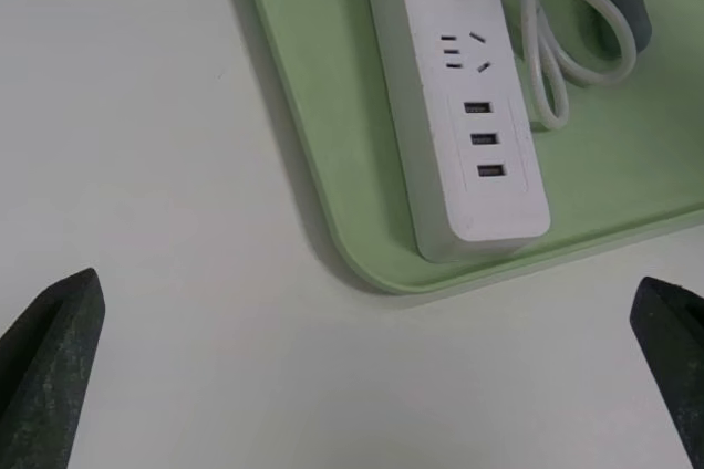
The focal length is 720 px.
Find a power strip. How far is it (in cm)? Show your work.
Location: (441, 29)
Endpoints: (388, 92), (514, 67)
Apparent size = sqrt((514 - 388)**2 + (92 - 67)**2) = 128 px
Actual size ~ 5.5 cm
Depth = focal length * actual size / apparent size = 720 * 5.5 / 128 = 30.9 cm
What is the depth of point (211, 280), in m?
0.28
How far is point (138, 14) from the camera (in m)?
0.29
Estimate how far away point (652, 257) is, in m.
0.35
